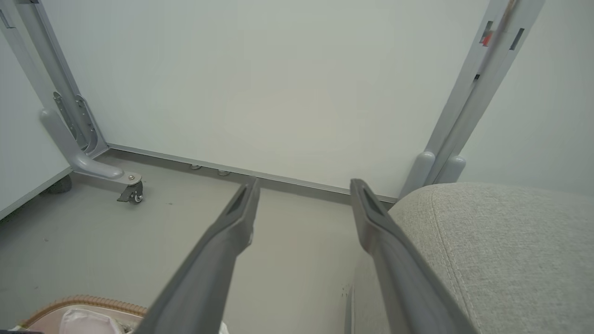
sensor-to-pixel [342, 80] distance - 0.466 m.
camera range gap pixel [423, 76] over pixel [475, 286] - 0.257 m.
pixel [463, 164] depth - 0.503 m.
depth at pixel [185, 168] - 0.777 m.
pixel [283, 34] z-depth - 0.438 m.
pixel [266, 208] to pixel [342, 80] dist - 0.398 m.
